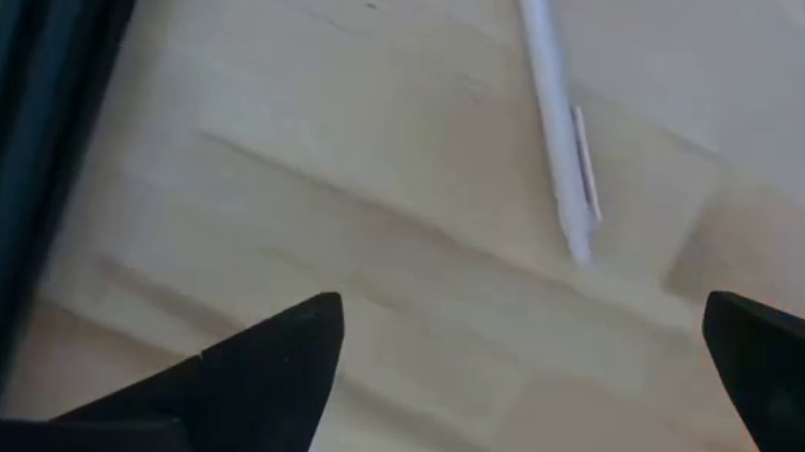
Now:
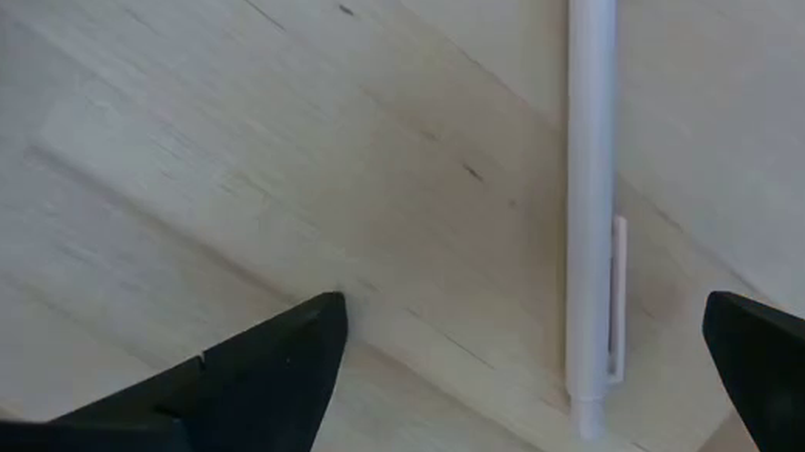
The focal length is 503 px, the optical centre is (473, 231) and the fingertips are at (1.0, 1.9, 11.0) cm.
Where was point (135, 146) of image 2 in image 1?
[259, 119]
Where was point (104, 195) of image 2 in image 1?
[246, 154]
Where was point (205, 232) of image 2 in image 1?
[307, 168]
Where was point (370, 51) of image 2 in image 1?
[392, 29]
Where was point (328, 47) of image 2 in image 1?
[365, 31]
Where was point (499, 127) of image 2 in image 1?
[483, 62]
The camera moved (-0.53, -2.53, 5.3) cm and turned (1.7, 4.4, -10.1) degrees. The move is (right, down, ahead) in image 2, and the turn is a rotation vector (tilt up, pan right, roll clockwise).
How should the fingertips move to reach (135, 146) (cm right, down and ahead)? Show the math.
Same point in image 1: (259, 119)
Lens distortion: small
Corrected for the turn = (259, 119) rotated by (-1.7, -4.4, 10.1) degrees = (236, 91)
Shift in x = 236 - 135 = 101 px
Pixels from centre = 236 - 473 = -237 px
Depth = (focal length * move right - pixels from centre * move ahead) / shift = (503 * (-0.53) - (-237) * 5.3) / 101 = (-266.59 - (-1256.1)) / 101 = 989.51 / 101 = 9.8 cm
Right of the camera = (x - centre x) * depth / focal length = (135 - 473) * 9.8 / 503 = -6.6 cm
Down from the camera = (y - centre y) * depth / focal length = (146 - 231) * 9.8 / 503 = -1.7 cm
Offset = (right, down, depth) - fingertips = (-6.6, -1.7, 9.8) - (1.0, 1.9, 11.0) = (-7.6, -3.6, -1.2) cm
Is that point where the fingertips would close? no
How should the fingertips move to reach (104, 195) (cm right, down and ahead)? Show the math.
Same point in image 1: (246, 154)
Lens distortion: small
Corrected for the turn = (246, 154) rotated by (-1.7, -4.4, 10.1) degrees = (216, 123)
Shift in x = 216 - 104 = 112 px
Pixels from centre = 216 - 473 = -257 px
Depth = (focal length * move right - pixels from centre * move ahead) / shift = (503 * (-0.53) - (-257) * 5.3) / 112 = (-266.59 - (-1362.1)) / 112 = 1095.51 / 112 = 9.8 cm
Right of the camera = (x - centre x) * depth / focal length = (104 - 473) * 9.8 / 503 = -7.2 cm
Down from the camera = (y - centre y) * depth / focal length = (195 - 231) * 9.8 / 503 = -0.7 cm
Offset = (right, down, depth) - fingertips = (-7.2, -0.7, 9.8) - (1.0, 1.9, 11.0) = (-8.2, -2.6, -1.2) cm
Is that point where the fingertips would close? no
